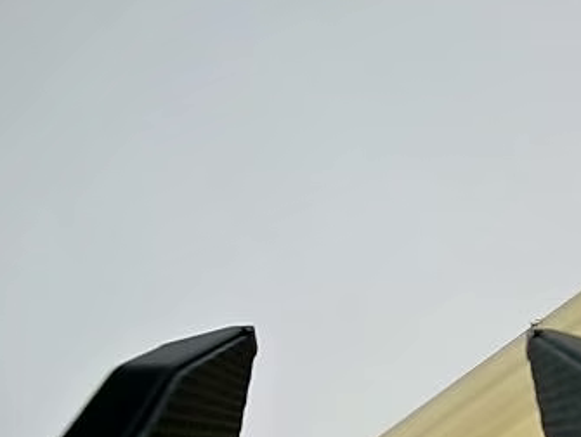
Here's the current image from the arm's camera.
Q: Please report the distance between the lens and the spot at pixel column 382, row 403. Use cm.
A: The estimated depth of the spot at pixel column 382, row 403 from the camera is 76 centimetres.
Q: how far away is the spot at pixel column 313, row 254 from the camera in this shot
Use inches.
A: The distance between the lens and the spot at pixel column 313, row 254 is 31 inches.
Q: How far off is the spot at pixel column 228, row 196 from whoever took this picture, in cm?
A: The z-distance from the camera to the spot at pixel column 228, row 196 is 83 centimetres.
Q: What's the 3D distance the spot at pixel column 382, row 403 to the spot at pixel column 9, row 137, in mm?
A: The actual distance between the spot at pixel column 382, row 403 and the spot at pixel column 9, row 137 is close to 712 millimetres.
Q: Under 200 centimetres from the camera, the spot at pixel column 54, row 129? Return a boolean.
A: True
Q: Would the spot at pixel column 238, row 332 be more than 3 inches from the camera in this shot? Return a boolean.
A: True
